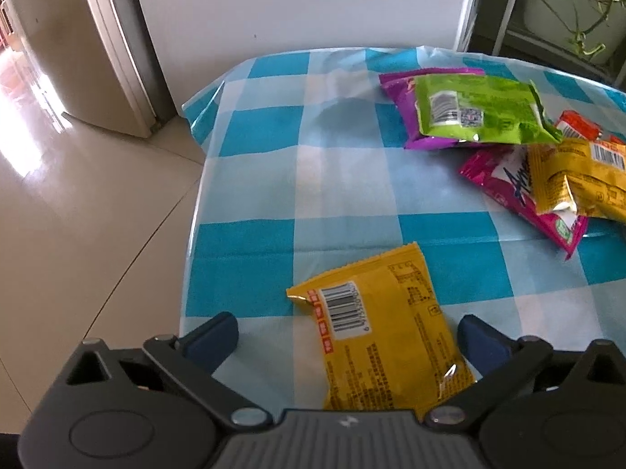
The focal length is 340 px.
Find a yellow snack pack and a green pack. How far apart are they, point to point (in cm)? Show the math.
Yellow snack pack: at (384, 332), depth ~ 13.5 cm
Green pack: at (484, 111), depth ~ 16.0 cm
Gap across the image ~ 12.1 cm
Depth gap = 16.0 - 13.5 = 2.5 cm
Distance = sqrt(gap across the image**2 + depth gap**2) = sqrt(12.1**2 + 2.5**2) = 12.4 cm
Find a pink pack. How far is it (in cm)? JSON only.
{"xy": [502, 183], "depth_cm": 17.8}
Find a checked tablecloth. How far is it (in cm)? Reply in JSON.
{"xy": [307, 169], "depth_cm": 19.9}
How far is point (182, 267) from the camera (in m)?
0.479
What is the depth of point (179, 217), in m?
0.524
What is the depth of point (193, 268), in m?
0.163
